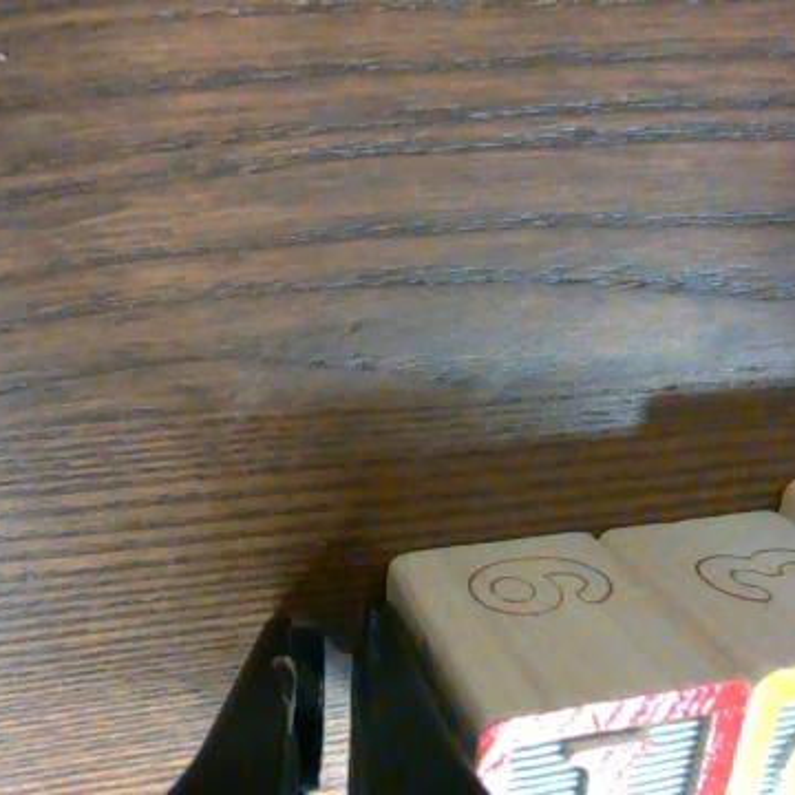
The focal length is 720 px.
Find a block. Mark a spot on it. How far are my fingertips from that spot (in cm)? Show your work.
Where the fingertips would meet: at (304, 652), depth ≈ 9.5 cm
Block: at (590, 692), depth ≈ 7.2 cm
Forward = object depth - fingertip depth = 7.2 - 9.5 = -2.3 cm
Right of the fingertips ≈ 2.9 cm
Down from the fingertips ≈ -0.4 cm
Total distance = √(forward² + right² + down²) = √((-2.3)² + 2.9² + (-0.4)²) = 3.7 cm
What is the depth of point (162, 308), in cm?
8.0
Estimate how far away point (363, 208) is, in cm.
8.0
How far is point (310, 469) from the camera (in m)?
0.09
